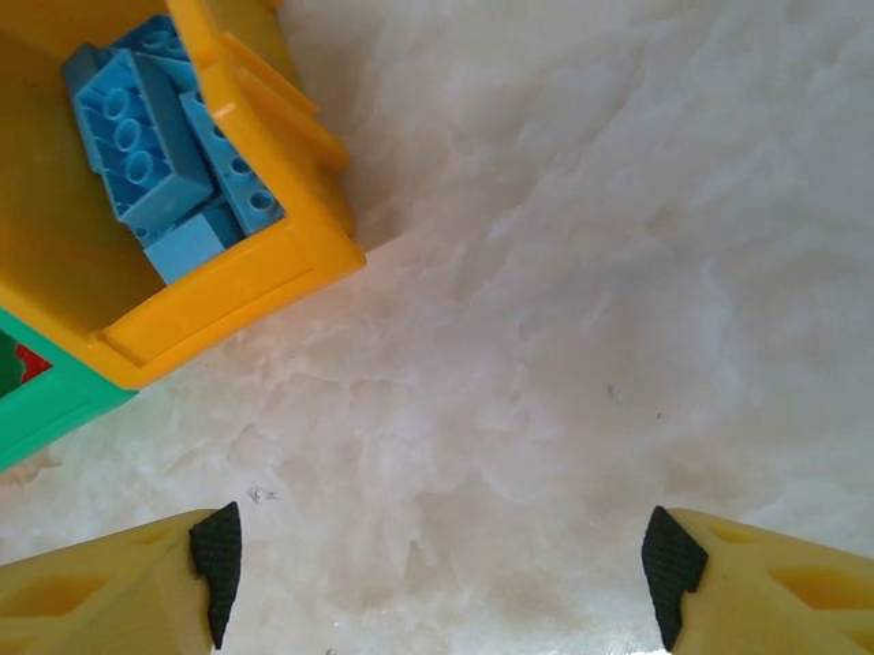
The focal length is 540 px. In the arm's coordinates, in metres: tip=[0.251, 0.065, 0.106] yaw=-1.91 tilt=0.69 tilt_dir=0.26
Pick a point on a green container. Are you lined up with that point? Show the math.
Green container: pixel (64, 396)
Going straight down, the gripper lands at: (559, 463)
Gap right in the picture: about -0.199 m
Gap up in the picture: about 0.023 m
Picture right, in the arm's axes = (cos(yaw), sin(yaw)) = (cos(-1.91), sin(-1.91)) = (-0.333, -0.943)
Picture up, in the arm's axes = (-sin(yaw), cos(yaw)) = (0.943, -0.333)
Move = gap right * picture right + gap up * picture up = -0.199 * (-0.333, -0.943) + 0.023 * (0.943, -0.333) = (0.088, 0.180) m
Goal = tip + move = (0.251, 0.065) + (0.088, 0.180) = (0.339, 0.245) m
Distance to move = sqrt(0.088^2 + 0.180^2) = 0.200 m
Lined up (within 0.02 m)? 0.200 >= 0.02, so no
